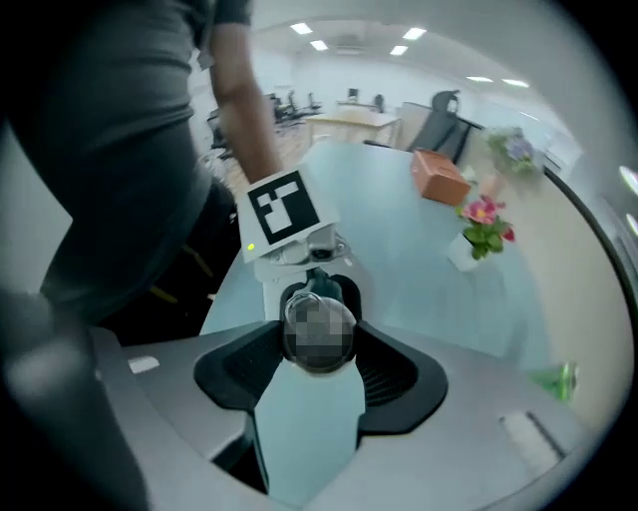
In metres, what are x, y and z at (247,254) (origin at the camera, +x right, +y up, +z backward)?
(-0.066, -0.004, -0.127)

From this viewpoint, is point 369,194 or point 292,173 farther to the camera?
point 369,194

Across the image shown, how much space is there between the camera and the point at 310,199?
0.128 metres

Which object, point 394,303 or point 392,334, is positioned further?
point 394,303

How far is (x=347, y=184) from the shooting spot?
42.6 centimetres

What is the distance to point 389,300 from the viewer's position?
0.757 ft

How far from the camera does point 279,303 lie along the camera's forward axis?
15.0 cm

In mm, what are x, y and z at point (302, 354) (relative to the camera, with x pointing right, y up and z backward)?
(-11, -65, -81)

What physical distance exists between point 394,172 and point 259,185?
533 millimetres

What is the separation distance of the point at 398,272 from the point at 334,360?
0.741 ft

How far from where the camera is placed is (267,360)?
0.240 ft

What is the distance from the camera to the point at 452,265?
0.851ft

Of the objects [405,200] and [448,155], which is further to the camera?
[448,155]

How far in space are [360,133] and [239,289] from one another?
1.549m

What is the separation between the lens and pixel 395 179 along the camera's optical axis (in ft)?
1.479

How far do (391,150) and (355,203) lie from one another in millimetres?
517

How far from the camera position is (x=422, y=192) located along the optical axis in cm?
38.4

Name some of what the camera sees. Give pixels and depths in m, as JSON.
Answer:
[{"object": "lid", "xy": [319, 334], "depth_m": 0.086}]
